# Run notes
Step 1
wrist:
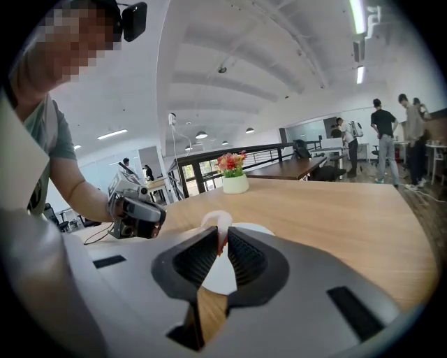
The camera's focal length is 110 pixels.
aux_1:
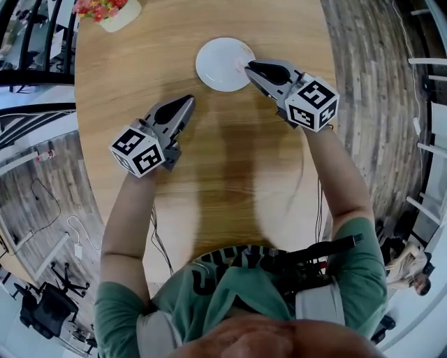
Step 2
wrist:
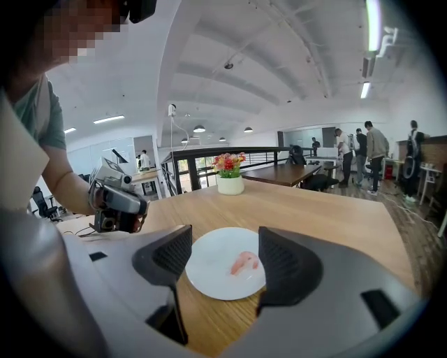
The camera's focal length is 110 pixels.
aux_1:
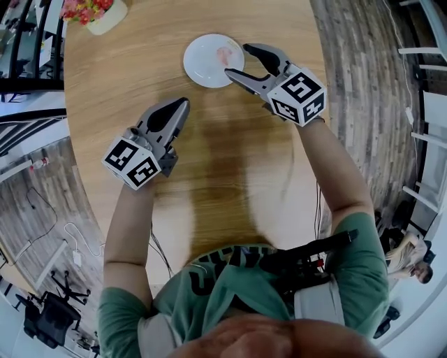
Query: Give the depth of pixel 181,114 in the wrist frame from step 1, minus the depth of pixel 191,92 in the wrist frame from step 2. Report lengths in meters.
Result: 1.20 m.
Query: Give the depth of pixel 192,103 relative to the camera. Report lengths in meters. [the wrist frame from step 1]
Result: 3.80 m.
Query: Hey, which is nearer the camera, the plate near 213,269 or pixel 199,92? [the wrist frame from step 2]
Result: The plate near 213,269.
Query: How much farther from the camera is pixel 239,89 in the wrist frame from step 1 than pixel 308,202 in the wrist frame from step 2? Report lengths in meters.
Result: 3.23 m.
